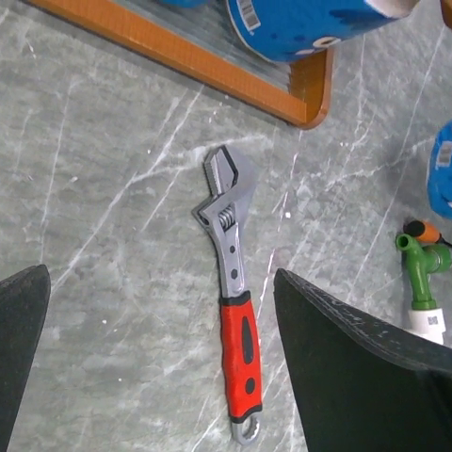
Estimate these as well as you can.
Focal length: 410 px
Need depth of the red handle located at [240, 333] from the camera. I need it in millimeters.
around 336mm
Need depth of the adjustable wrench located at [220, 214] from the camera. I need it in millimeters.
around 325mm
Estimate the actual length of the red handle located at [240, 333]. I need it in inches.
around 4.1in
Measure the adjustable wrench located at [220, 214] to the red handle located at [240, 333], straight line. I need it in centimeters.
around 10.1cm
